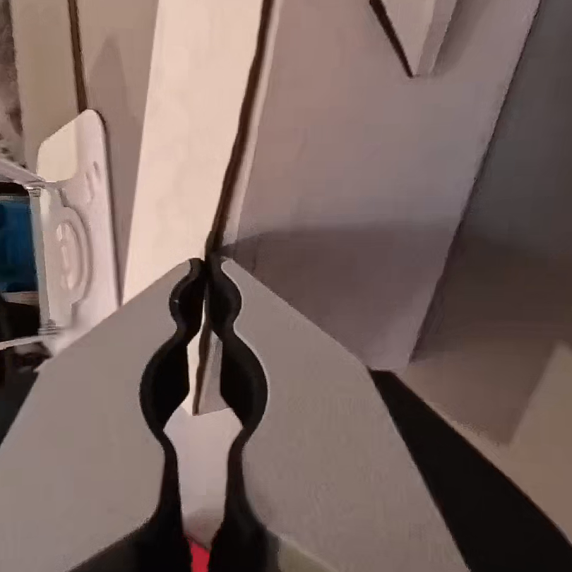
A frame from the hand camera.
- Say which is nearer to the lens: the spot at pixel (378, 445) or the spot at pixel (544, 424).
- the spot at pixel (378, 445)
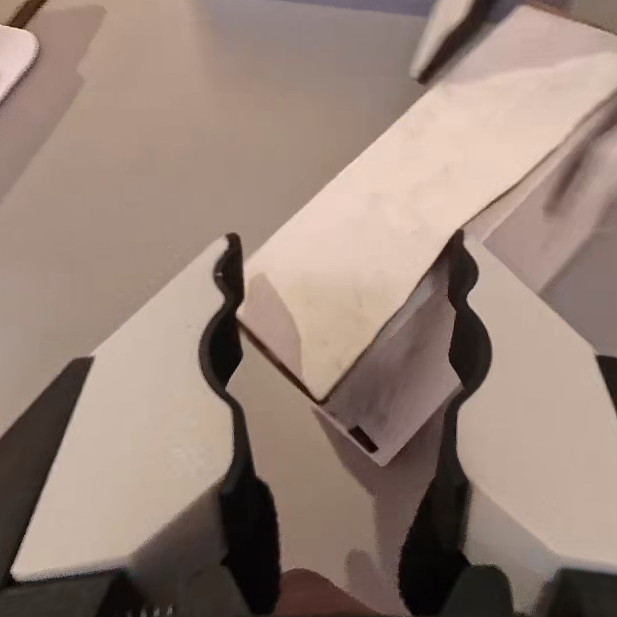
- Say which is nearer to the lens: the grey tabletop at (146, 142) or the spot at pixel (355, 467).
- the spot at pixel (355, 467)
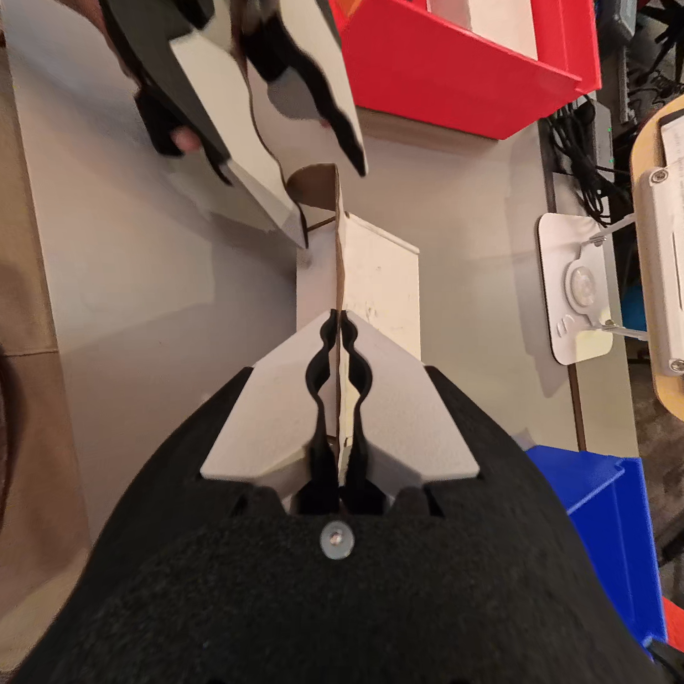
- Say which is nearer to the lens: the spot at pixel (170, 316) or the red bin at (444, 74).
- the spot at pixel (170, 316)
